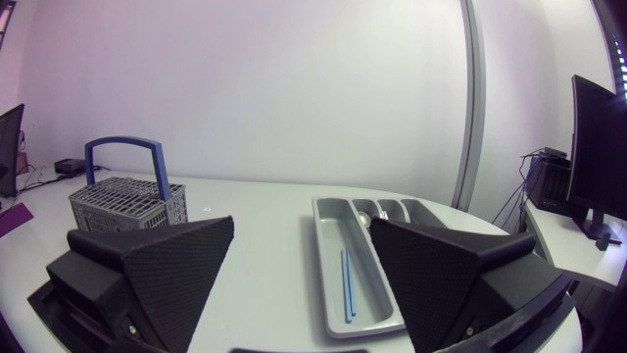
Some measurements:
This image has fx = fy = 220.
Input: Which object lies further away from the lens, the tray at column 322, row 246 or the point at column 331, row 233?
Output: the point at column 331, row 233
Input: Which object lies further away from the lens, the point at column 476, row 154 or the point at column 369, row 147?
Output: the point at column 369, row 147
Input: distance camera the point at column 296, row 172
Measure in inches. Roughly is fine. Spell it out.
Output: thirty-two inches
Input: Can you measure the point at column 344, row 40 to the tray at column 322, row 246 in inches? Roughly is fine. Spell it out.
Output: twenty-eight inches
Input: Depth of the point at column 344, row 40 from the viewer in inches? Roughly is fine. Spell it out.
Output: twenty-eight inches
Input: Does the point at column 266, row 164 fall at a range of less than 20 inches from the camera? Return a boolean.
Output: false
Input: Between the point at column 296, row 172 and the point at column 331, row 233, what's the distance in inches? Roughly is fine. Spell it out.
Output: fifteen inches
